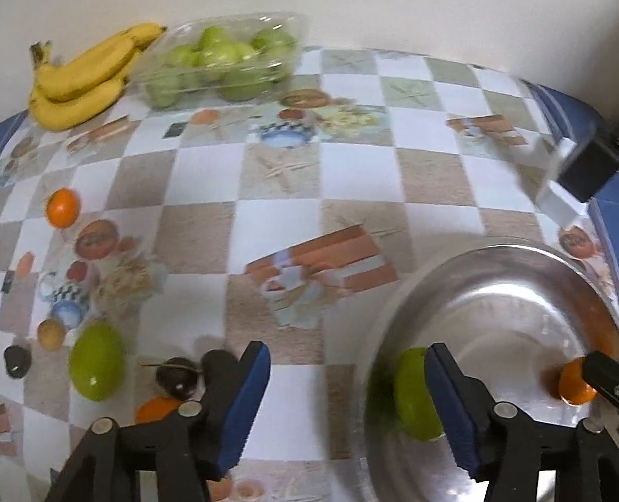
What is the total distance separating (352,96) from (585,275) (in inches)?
11.04

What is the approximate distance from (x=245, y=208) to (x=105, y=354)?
149 mm

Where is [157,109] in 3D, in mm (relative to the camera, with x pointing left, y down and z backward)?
(179, -163, -311)

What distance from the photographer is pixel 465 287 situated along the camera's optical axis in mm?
201

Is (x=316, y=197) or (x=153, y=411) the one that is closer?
(x=153, y=411)

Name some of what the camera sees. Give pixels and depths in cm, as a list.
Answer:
- desk (276, 189): 24.9 cm

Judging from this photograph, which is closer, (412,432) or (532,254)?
(412,432)

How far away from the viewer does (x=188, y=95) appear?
318 millimetres

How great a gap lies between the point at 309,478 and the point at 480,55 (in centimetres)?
51.5

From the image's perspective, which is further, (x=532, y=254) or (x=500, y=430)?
(x=532, y=254)

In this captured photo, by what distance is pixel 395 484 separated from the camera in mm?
145

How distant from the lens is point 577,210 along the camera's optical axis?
0.21 m

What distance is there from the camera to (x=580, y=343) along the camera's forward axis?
180mm

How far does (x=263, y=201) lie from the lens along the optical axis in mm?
244

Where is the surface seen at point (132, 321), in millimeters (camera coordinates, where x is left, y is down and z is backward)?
(131, 50, -203)

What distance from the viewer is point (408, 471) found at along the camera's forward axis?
153 millimetres

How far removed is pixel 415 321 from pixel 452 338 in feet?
0.11

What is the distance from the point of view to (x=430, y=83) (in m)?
0.32
